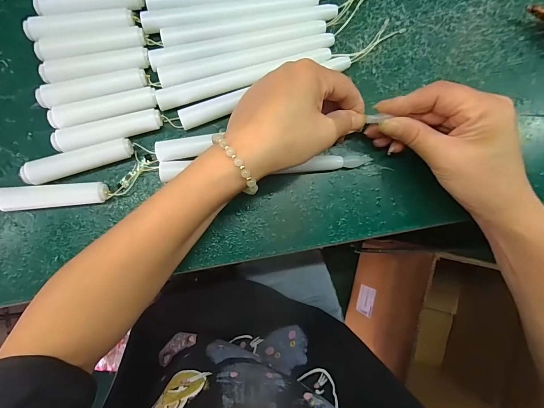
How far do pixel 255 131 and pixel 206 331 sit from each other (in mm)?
382

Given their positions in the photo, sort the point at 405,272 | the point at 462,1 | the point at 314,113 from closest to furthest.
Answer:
the point at 314,113
the point at 462,1
the point at 405,272

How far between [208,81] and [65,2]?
0.13 meters

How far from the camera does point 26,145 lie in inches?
10.22

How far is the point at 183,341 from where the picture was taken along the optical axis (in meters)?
0.38

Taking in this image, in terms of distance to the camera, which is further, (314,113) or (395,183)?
(395,183)

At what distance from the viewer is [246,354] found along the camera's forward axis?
327mm

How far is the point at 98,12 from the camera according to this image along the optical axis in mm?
253

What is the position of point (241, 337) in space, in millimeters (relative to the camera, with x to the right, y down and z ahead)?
(-41, 173, 411)

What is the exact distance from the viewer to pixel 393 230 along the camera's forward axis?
282 mm

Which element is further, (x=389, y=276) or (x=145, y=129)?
(x=389, y=276)

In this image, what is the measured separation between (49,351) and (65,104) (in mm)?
189

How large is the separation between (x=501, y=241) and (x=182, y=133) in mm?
267

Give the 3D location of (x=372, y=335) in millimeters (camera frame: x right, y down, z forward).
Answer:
(255, 338, 846)

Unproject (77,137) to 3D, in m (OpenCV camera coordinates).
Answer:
(-0.162, -0.055, 0.251)

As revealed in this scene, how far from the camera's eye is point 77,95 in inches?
9.94

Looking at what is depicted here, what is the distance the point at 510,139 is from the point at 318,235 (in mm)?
145

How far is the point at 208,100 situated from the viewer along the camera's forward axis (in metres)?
0.26

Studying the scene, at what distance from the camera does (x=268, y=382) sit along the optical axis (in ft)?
0.94

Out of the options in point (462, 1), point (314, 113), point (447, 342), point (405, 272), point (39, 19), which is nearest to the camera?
point (314, 113)

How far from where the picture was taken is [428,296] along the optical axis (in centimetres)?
67.1

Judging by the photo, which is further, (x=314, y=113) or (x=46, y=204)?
(x=46, y=204)

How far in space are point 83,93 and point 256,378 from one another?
0.952 feet
